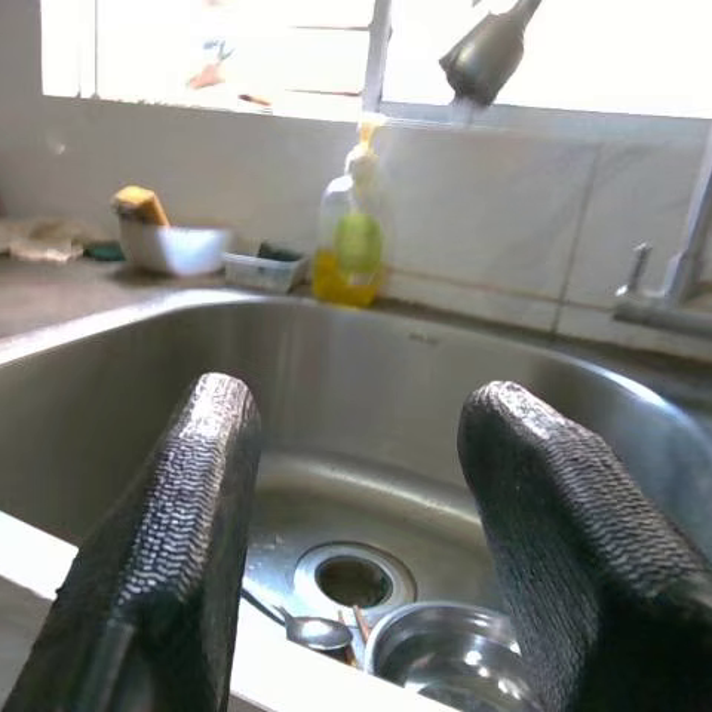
| larger camera distance the drain at (349, 579) or the small steel bowl at (451, 653) | The drain |
| width of the drain at (349, 579) | 7cm |
